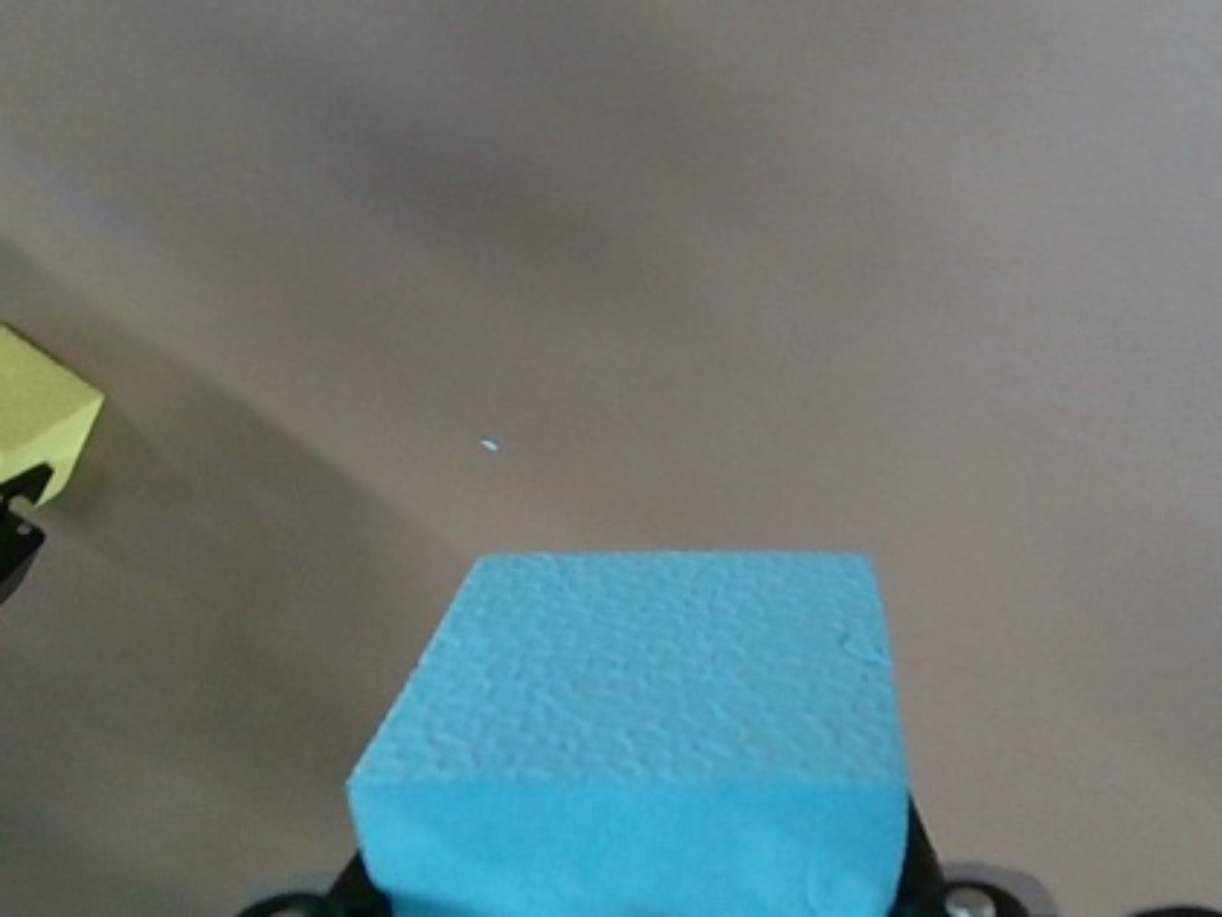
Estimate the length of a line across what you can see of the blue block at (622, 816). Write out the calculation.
True size: about 6.1 cm
Edge pixels: (355, 816), (904, 816)
Size in pixels = 904 - 355 = 549 px
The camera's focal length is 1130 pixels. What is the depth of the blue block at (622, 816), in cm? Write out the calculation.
Distance = focal length * true size / size in pixels = 1130 * 6.1 / 549 = 12.6 cm
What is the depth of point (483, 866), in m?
0.125
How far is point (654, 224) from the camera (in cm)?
40.0
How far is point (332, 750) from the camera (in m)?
0.547
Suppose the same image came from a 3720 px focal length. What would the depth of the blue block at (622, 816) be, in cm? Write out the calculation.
Distance = focal length * true size / size in pixels = 3720 * 6.1 / 549 = 41.3 cm
